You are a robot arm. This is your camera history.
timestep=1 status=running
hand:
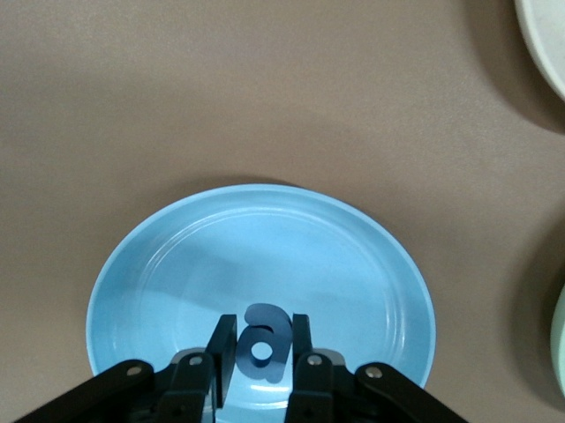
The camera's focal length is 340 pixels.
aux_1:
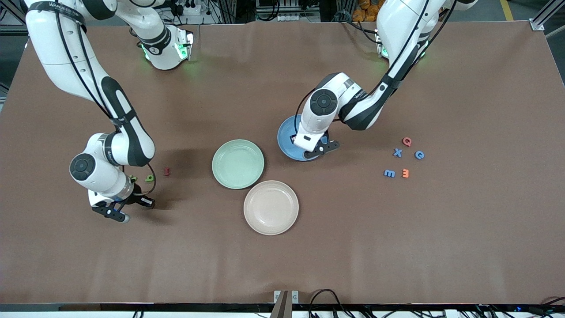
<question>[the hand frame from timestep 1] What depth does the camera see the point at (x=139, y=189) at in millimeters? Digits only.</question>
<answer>193</answer>
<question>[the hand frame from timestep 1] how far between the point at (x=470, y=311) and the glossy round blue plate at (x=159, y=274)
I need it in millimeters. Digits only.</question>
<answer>196</answer>
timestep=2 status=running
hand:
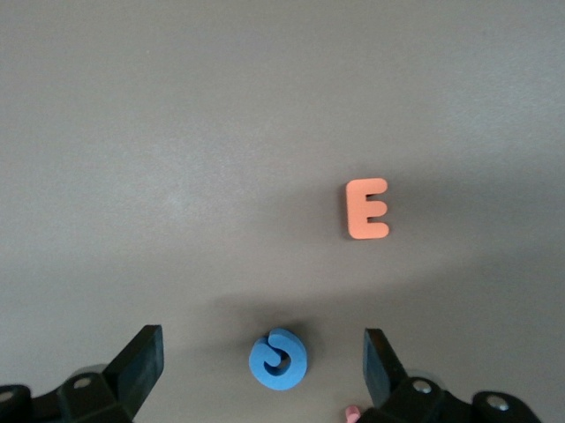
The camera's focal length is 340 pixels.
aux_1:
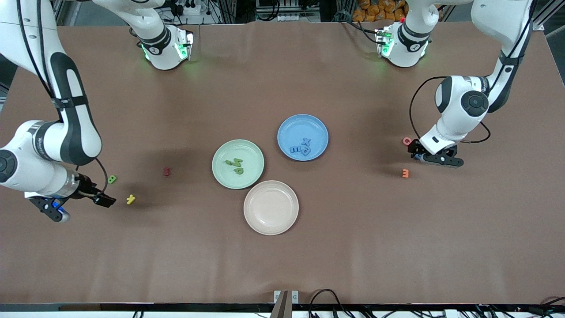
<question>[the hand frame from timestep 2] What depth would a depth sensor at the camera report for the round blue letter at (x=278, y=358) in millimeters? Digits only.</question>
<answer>191</answer>
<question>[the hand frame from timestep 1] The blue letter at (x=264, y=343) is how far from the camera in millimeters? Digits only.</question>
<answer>161</answer>
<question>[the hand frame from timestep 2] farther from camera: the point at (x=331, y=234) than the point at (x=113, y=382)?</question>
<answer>Yes.</answer>
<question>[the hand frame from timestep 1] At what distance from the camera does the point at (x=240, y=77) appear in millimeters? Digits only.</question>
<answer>177</answer>
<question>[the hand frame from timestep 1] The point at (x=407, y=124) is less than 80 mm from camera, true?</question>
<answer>No.</answer>
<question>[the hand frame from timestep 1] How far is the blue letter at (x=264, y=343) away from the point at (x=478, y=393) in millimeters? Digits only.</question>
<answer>176</answer>
